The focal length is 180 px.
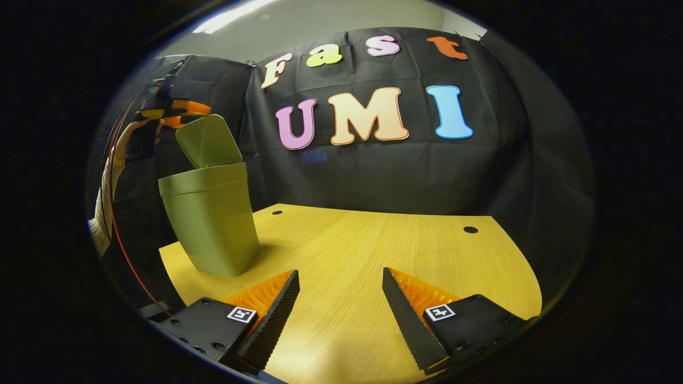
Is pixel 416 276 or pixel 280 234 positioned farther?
pixel 280 234

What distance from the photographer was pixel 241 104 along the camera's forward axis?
0.877 metres

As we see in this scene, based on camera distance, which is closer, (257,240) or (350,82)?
(257,240)

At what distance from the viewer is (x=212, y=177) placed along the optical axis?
10.36 inches

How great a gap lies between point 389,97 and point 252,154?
2.972ft

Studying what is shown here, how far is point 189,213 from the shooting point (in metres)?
0.258

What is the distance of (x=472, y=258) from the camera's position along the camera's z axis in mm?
325

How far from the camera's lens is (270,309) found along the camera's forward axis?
80mm

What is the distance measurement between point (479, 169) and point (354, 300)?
0.677m

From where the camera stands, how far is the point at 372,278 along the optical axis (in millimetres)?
333

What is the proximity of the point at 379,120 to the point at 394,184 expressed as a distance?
1.011 feet

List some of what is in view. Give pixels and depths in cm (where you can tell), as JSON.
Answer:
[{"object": "bin", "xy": [211, 218], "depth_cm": 27.7}, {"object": "ribbed pale sleeve", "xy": [101, 224]}, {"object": "desktop", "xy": [373, 250], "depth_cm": 44.3}]

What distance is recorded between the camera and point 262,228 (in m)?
0.648

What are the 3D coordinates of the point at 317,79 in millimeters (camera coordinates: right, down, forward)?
(-106, -771, 662)

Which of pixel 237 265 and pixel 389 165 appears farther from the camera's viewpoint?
pixel 389 165

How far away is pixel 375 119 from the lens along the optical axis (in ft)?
2.044

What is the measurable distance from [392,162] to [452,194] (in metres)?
0.283

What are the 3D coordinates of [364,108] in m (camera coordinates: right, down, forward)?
(0.111, -0.491, 0.627)
